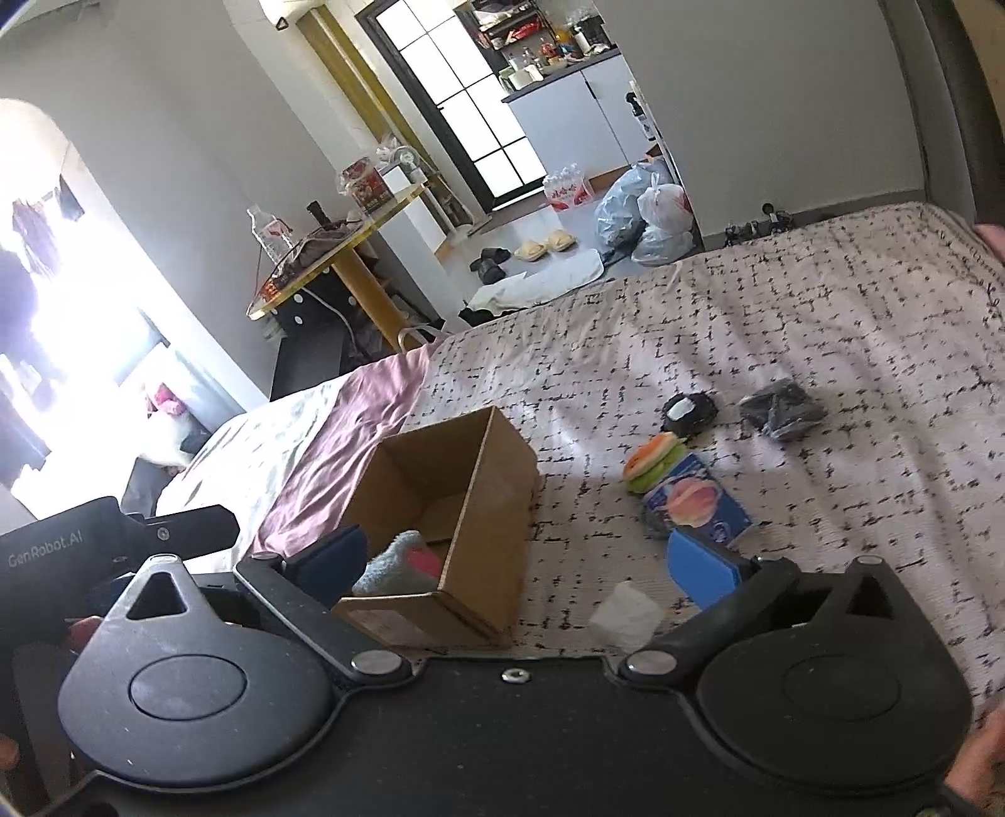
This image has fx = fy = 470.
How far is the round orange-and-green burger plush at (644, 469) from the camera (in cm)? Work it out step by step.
Actual span: about 5.5 cm
Endpoints: (627, 487), (677, 437)
Span in pixels = sqrt((677 - 627)^2 + (487 - 437)^2) = 71 px
Distance = focal length * actual span / span in pixels = 470 * 5.5 / 71 = 36.4 cm
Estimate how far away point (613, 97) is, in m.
2.029
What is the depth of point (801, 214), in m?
1.211
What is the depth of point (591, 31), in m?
1.932
